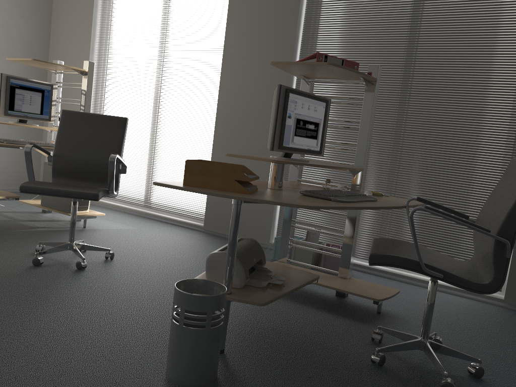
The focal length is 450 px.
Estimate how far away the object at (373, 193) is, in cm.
282.3
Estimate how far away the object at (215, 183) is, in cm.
210.4
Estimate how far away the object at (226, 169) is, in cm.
209.8
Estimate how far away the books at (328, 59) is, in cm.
284.0
